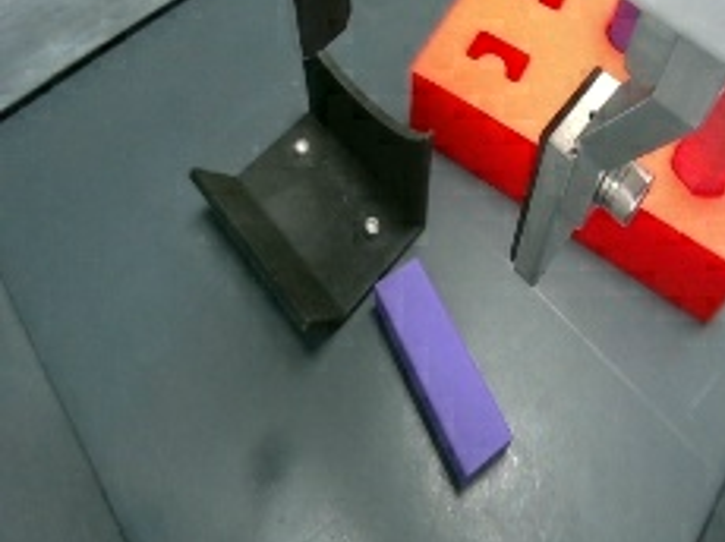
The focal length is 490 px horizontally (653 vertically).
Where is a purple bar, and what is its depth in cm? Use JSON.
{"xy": [468, 420], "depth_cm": 27.0}
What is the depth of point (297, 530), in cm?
26.4
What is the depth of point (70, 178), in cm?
36.6
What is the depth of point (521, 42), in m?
0.359
